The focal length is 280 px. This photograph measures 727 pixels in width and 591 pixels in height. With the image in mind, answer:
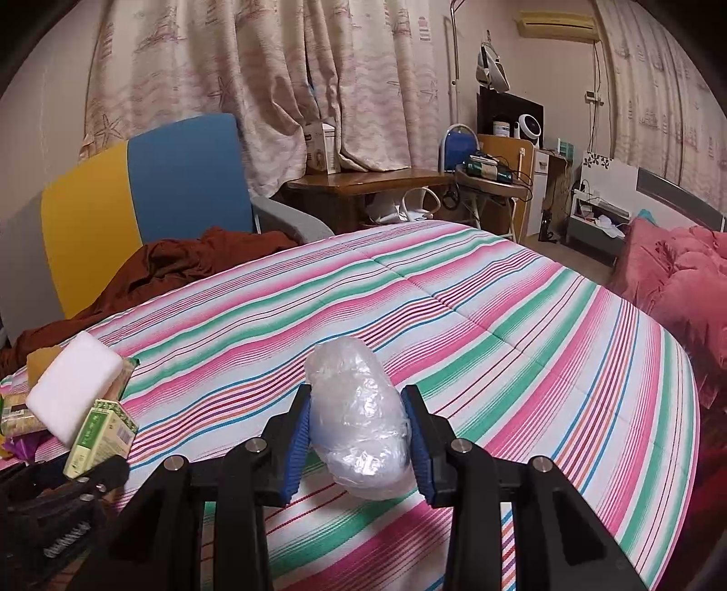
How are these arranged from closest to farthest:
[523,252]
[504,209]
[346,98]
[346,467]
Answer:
[346,467] < [523,252] < [346,98] < [504,209]

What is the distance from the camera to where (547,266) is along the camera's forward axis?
0.329 meters

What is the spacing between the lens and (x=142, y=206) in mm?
604

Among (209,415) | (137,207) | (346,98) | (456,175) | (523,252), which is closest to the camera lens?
(209,415)

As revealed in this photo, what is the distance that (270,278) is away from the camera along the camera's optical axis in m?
0.324

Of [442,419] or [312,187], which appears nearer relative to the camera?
[442,419]

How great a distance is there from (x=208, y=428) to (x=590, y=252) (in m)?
2.568

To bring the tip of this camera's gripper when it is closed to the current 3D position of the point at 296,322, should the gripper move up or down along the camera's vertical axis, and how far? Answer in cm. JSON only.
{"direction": "up", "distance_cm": 3.2}

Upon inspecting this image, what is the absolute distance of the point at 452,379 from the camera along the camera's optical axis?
7.27 inches

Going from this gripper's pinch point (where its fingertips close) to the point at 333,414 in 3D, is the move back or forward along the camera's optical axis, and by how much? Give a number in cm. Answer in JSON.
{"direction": "back", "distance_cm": 2.8}

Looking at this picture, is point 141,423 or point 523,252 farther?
point 523,252

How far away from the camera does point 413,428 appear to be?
0.307ft

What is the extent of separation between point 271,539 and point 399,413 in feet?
0.309

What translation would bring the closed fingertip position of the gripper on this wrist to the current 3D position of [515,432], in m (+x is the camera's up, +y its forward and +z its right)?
(-0.034, 0.013, 0.097)

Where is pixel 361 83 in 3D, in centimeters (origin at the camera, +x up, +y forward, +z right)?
(94.9, 83.8, 1.8)

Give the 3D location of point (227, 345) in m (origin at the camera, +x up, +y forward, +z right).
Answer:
(-0.024, 0.227, -0.114)

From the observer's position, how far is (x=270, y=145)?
89.7 cm

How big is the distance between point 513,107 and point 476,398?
2.259 m

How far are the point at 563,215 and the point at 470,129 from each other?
1.119 metres

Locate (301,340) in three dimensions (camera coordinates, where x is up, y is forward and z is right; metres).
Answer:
(-0.019, 0.229, -0.046)

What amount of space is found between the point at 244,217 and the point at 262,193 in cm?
20.5

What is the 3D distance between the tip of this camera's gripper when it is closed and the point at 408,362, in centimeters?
8.2

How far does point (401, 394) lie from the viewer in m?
0.113

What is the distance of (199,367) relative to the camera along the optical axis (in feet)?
0.673

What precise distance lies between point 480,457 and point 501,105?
227.5 centimetres

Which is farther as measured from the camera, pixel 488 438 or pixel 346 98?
pixel 346 98

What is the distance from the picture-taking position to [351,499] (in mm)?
121
